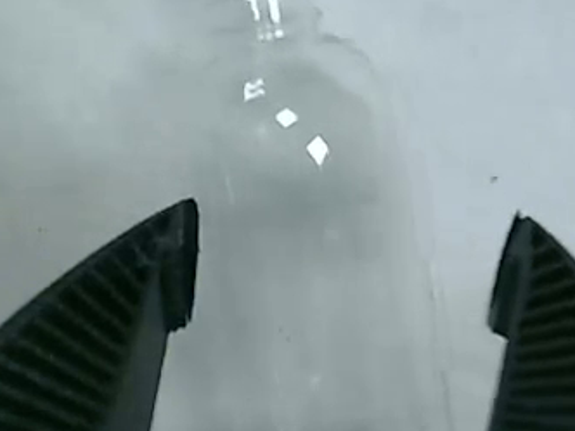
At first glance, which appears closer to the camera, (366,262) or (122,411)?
(122,411)

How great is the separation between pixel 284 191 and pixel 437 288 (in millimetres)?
38

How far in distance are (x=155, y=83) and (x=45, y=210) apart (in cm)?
3.9

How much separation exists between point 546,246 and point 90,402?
0.226 feet

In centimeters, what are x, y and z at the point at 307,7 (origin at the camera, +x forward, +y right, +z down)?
(15.7, 0.4, -4.3)

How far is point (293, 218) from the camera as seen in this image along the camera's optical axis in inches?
6.60

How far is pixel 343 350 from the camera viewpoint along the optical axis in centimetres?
17.4

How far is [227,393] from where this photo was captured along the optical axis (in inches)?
7.12

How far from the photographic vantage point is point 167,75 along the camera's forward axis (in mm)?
165

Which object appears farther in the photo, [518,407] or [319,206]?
[319,206]

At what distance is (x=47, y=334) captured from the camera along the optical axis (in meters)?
0.104

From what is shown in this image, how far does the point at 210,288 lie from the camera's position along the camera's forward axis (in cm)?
17.4

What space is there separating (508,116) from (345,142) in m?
0.033

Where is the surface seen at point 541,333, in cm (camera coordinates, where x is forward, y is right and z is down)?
(10.3, 3.2, 1.5)

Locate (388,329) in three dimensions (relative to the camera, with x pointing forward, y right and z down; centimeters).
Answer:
(17.2, 2.2, 2.4)

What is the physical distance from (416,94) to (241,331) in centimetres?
6.5

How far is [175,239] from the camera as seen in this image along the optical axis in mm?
125

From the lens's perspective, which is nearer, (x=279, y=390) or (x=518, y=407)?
(x=518, y=407)

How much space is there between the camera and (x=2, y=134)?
17.4cm

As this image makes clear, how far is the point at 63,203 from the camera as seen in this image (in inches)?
6.93
